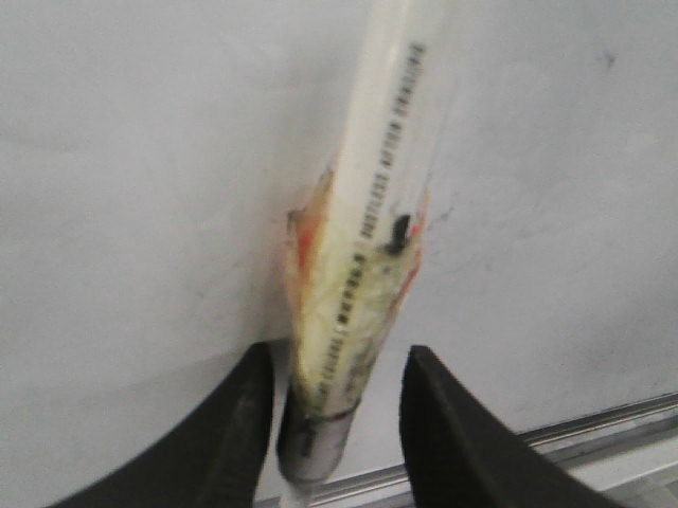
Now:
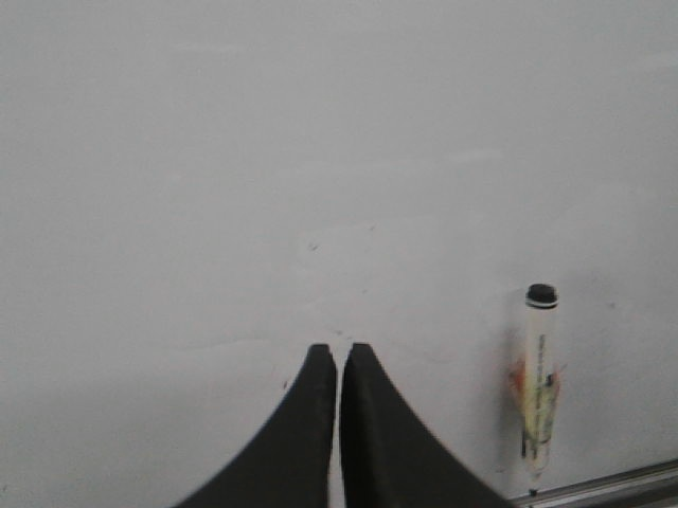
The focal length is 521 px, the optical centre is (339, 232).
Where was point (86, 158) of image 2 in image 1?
out of view
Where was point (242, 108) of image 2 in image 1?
out of view
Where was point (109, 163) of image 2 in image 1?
out of view
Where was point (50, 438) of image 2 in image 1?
out of view
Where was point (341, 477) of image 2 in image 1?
on the gripper
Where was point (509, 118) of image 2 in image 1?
out of view
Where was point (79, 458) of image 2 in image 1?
out of view
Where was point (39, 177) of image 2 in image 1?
out of view
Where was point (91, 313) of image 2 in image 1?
out of view
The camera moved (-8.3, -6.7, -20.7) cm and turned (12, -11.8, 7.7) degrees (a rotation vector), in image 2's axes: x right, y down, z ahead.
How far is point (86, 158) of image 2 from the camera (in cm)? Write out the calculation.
Same point in image 1: out of view, so can't triangulate
Depth ≈ 22.7 cm
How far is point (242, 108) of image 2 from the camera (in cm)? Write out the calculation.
Same point in image 1: out of view, so can't triangulate
Depth ≈ 23.5 cm
